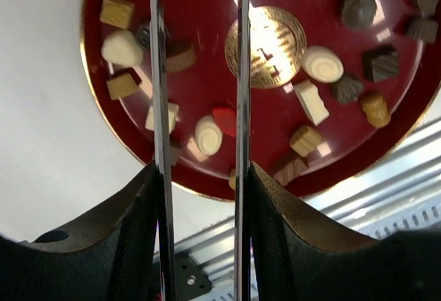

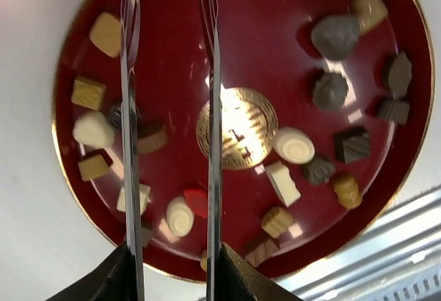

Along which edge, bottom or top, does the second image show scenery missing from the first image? top
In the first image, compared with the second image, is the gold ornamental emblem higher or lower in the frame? higher
